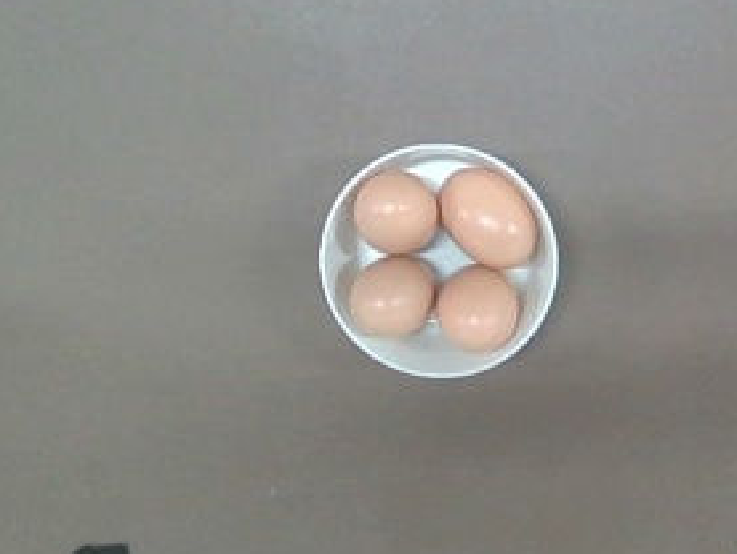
which one is shorter in length in real life, the egg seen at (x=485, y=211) or the bowl seen at (x=427, y=352)?
The egg
Toward the egg, does the bowl seen at (x=427, y=352) need to move up or down in the image?
Up
hey, quick one: which side does the egg need to scoot toward to be centred horizontally in the picture?
Left
